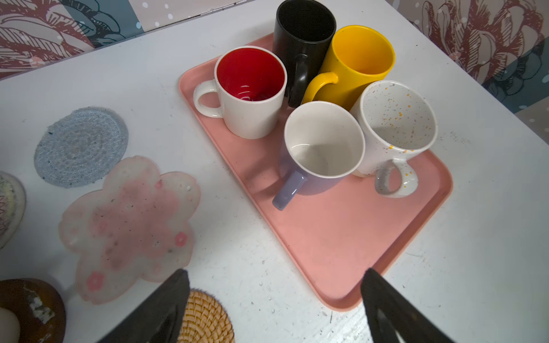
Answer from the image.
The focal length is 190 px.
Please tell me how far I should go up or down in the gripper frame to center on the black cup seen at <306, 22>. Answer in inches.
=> up: 5.5 inches
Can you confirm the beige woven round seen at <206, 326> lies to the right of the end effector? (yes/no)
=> no
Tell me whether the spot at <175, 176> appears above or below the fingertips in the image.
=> above
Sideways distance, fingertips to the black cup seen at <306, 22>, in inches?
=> right: 2.0 inches
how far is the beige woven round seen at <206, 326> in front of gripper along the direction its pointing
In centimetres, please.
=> about 5.0 centimetres
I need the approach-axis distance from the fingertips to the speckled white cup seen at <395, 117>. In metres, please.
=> about 0.198 metres
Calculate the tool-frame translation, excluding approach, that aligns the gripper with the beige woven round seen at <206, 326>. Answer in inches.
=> left: 2.7 inches, down: 5.6 inches
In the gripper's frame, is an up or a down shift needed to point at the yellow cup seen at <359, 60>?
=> up
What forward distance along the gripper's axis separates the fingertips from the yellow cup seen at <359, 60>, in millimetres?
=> about 255 millimetres
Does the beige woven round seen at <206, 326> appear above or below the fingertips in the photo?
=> below
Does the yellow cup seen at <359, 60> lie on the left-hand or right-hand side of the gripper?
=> right
